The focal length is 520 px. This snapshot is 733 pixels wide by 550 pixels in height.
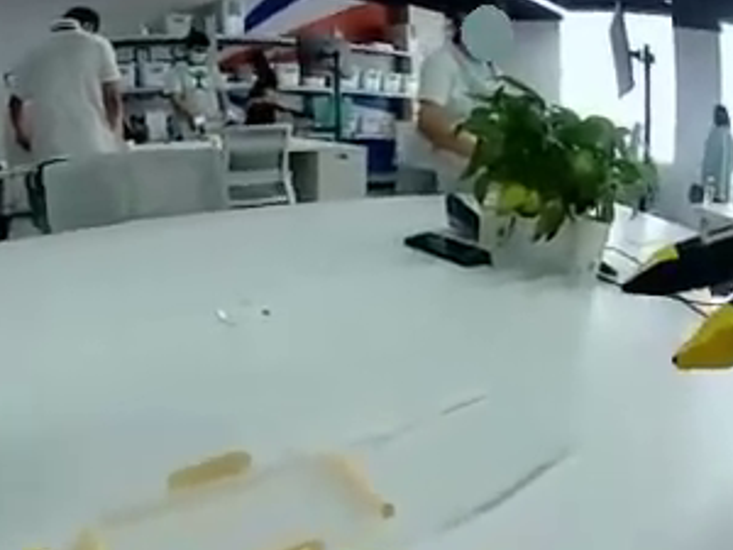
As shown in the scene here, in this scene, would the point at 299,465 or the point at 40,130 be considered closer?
the point at 299,465

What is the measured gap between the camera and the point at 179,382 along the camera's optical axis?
0.45 meters

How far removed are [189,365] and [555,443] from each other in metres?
0.36

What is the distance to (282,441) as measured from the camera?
39.1 centimetres

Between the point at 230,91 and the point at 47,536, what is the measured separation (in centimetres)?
535.0

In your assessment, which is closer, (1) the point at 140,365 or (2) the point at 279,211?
(1) the point at 140,365

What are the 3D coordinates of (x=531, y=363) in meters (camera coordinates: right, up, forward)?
(0.195, -0.093, 0.570)

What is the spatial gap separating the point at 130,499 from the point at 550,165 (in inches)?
31.60

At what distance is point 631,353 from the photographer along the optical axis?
2.051ft

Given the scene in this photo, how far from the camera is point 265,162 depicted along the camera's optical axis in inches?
131.02

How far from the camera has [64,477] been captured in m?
0.30

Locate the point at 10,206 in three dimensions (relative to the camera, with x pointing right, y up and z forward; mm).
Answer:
(-2263, 505, 2772)

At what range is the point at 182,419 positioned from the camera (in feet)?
1.31

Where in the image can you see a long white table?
(155, 353)

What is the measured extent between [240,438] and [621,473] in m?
0.33

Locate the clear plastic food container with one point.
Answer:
(221, 548)

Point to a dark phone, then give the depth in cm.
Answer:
(448, 245), 97.3 cm

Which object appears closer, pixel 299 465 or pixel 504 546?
pixel 504 546

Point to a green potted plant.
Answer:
(550, 169)

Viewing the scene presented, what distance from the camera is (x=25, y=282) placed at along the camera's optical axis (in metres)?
0.68

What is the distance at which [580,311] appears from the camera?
74.6cm
